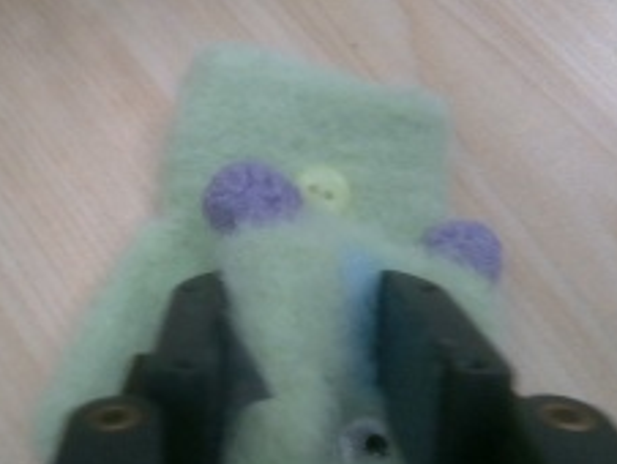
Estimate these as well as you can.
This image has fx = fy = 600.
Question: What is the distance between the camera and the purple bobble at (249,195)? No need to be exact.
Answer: Roughly 9 centimetres.

